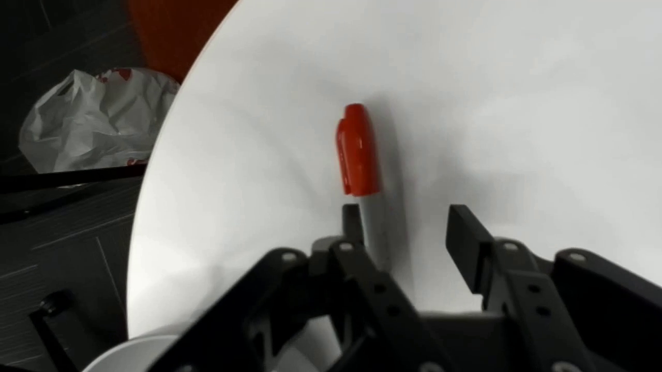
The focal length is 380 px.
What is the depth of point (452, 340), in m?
0.088
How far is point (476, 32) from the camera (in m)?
0.198
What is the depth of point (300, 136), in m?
0.225
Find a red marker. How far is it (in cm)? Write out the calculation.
Pixel: (355, 136)
Edges: (344, 191), (380, 185)
Size in the image = √((380 − 344)² + (191 − 185)²) = 36 px
Physical size ≈ 2.0 cm
Distance from the camera = focal length × physical size / size in the image = 380 × 2.0 / 36 = 21.1 cm
